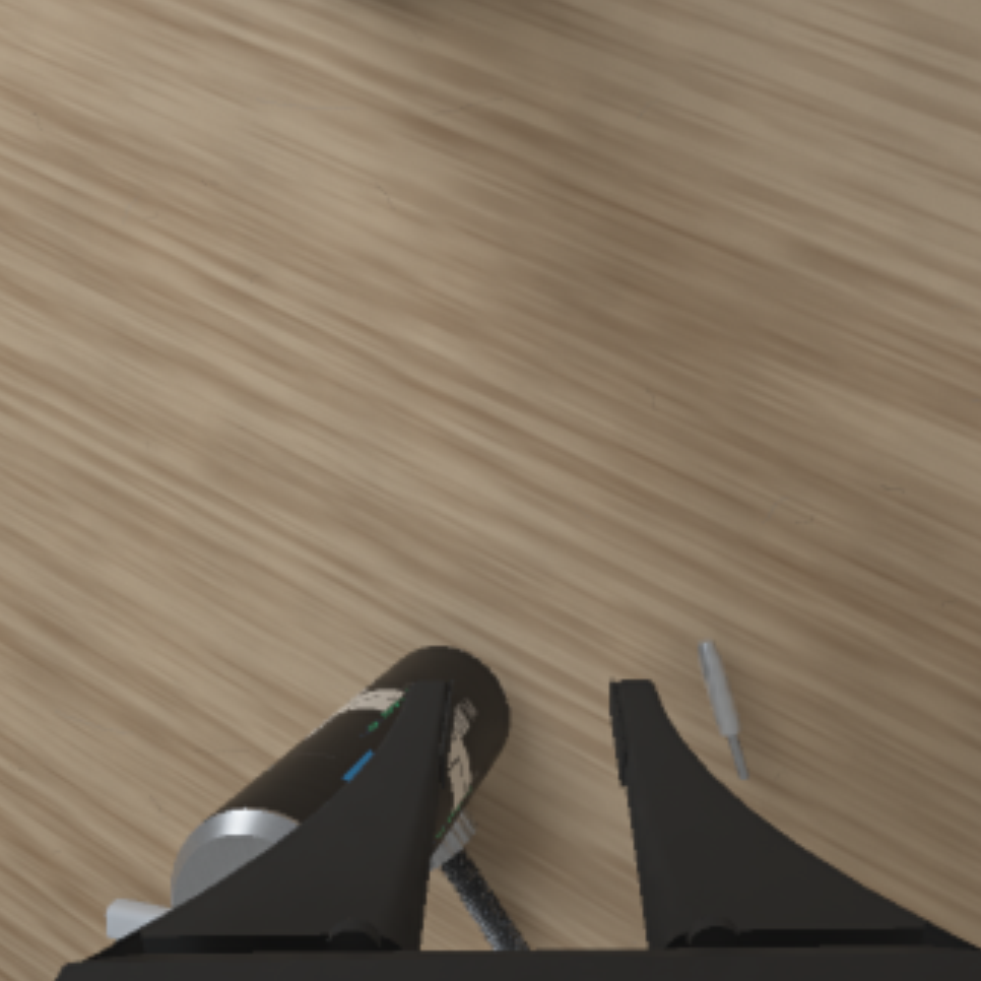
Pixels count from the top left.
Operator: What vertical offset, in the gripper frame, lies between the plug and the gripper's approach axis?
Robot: Down by 10.0 cm
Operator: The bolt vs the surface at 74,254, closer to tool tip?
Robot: The bolt
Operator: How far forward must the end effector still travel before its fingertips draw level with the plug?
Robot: Approx. 13.3 cm
